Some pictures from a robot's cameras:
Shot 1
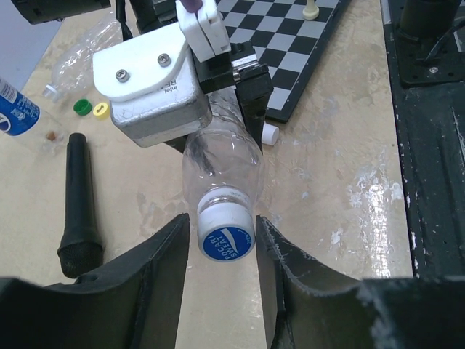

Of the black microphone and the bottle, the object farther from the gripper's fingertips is the black microphone.
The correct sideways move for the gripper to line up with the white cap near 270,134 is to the right.
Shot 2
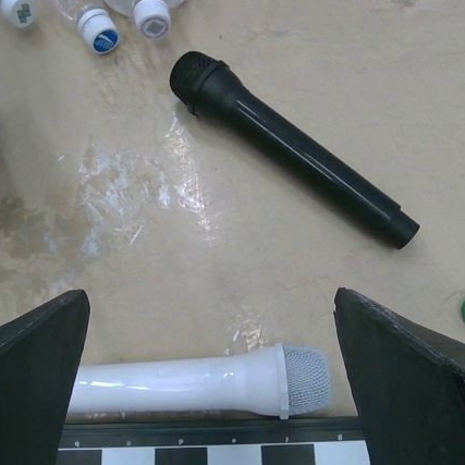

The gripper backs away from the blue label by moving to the right.
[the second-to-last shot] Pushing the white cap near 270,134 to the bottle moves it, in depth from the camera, closer
